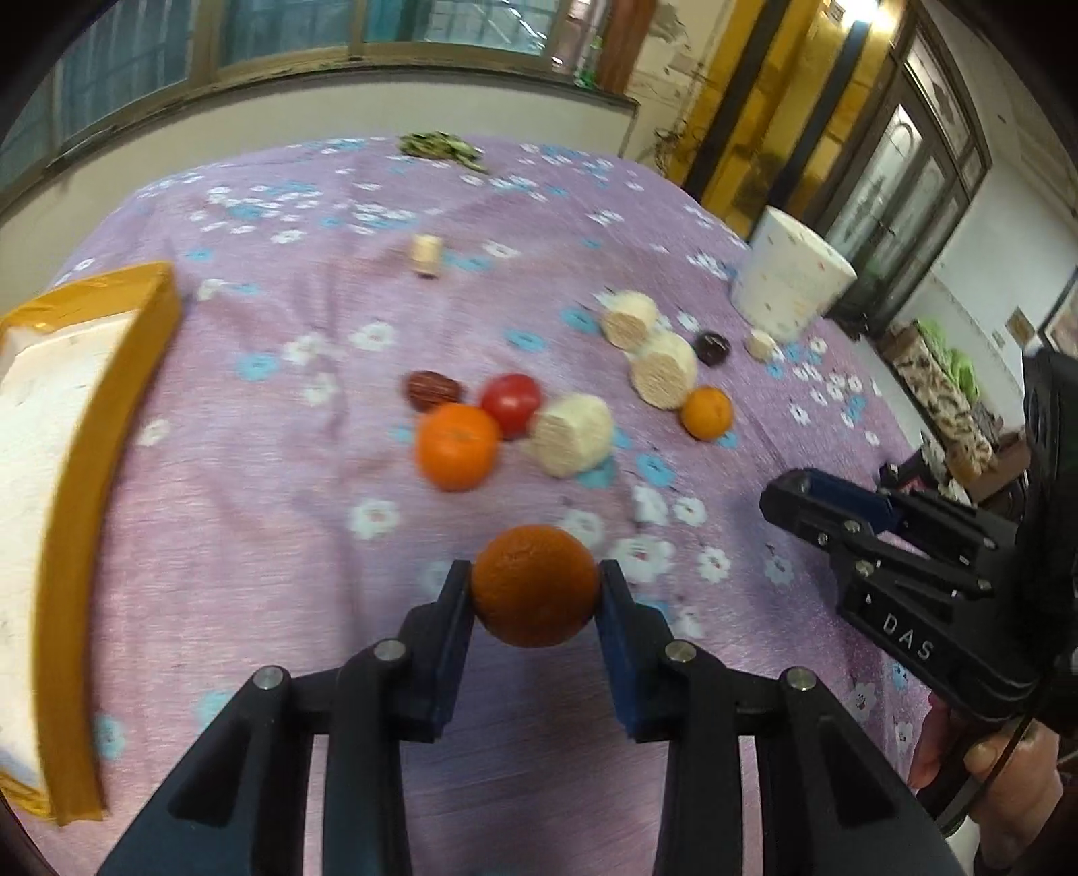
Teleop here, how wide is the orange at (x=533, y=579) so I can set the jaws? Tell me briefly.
roughly 3.4 centimetres
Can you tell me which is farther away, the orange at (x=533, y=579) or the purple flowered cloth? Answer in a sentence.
It's the purple flowered cloth.
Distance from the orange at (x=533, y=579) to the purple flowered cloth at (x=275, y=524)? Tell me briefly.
Looks like 11.2 centimetres.
